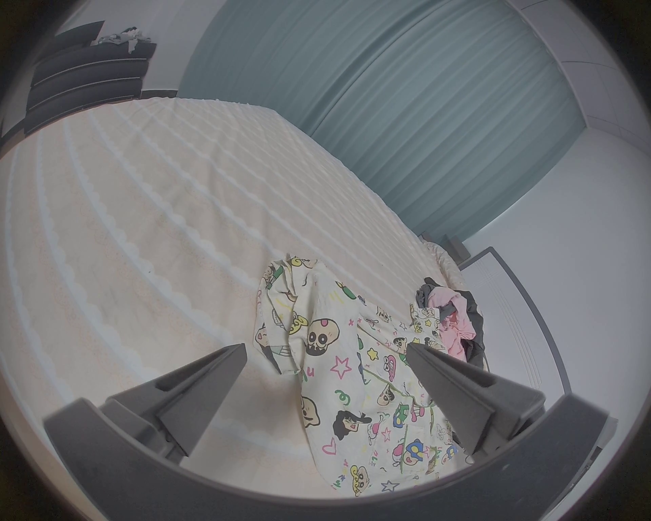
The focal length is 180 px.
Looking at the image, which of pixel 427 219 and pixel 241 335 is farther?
pixel 427 219

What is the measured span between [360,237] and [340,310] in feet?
1.20

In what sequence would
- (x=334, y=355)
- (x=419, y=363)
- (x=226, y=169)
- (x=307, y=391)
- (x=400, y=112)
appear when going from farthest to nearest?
(x=400, y=112) → (x=226, y=169) → (x=334, y=355) → (x=307, y=391) → (x=419, y=363)

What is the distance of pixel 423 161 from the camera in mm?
1173

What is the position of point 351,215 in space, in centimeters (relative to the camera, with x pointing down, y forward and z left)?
(-15.3, 58.6, -9.2)

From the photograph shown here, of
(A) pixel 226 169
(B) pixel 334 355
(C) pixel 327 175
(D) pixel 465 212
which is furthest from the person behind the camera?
(D) pixel 465 212

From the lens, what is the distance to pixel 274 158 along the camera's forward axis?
481 millimetres

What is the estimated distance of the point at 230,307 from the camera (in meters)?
0.19

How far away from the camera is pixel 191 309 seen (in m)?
0.15

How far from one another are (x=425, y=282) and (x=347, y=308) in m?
0.67

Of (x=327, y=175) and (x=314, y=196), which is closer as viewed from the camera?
(x=314, y=196)

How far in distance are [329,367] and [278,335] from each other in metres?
0.07

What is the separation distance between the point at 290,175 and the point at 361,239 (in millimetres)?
283

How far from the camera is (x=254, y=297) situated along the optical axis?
213mm

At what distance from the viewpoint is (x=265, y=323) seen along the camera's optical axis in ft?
0.66

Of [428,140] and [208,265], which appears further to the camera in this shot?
[428,140]

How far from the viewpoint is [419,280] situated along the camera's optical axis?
0.69 meters

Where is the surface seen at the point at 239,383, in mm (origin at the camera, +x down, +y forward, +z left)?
(124, 144, 86)

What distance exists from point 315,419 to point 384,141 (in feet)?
5.09

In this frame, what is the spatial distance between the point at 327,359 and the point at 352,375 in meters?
0.04

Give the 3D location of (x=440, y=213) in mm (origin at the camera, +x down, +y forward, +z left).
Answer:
(-437, 1433, -1090)

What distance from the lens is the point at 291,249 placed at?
308 millimetres

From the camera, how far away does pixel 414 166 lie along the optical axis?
1.22 meters
